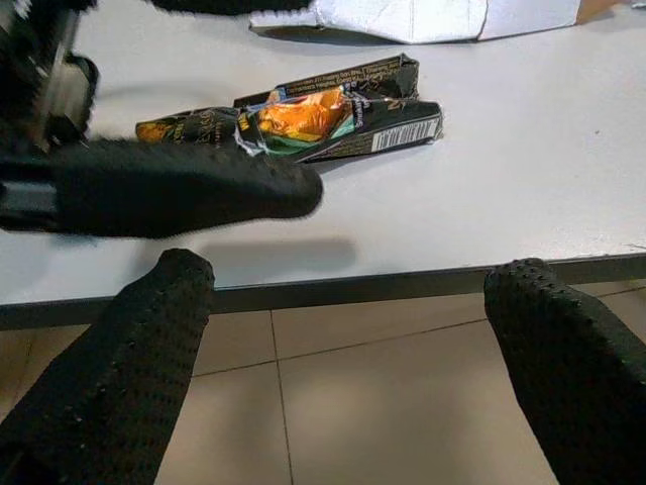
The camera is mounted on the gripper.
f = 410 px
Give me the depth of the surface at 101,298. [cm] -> About 14.0 centimetres
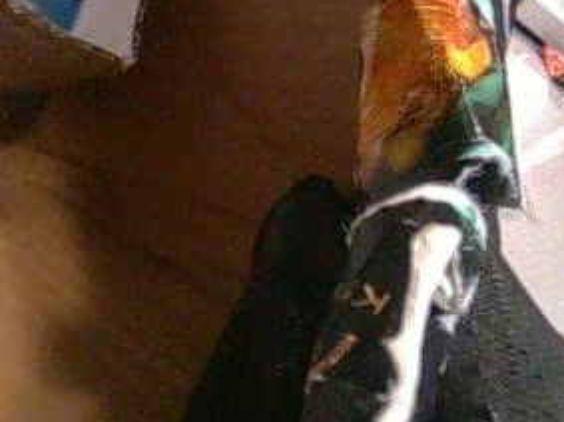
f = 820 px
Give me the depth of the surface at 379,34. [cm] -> About 7.5 centimetres
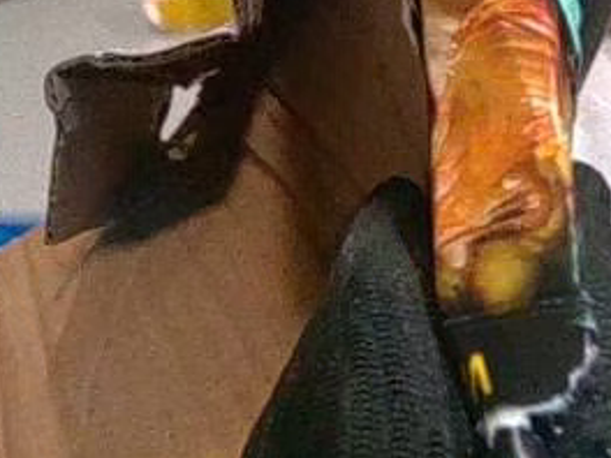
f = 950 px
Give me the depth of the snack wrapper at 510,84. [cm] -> About 7.2 centimetres
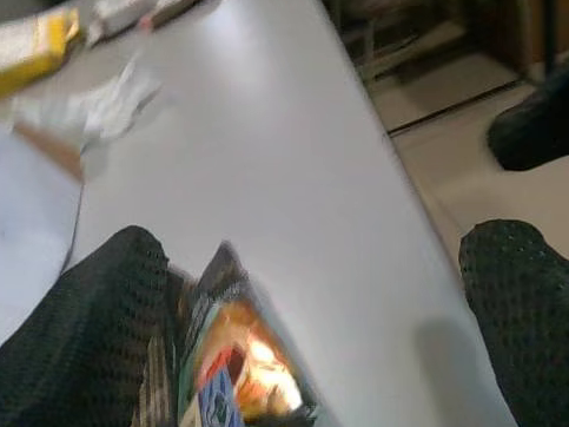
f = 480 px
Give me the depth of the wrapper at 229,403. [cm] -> About 11.5 centimetres
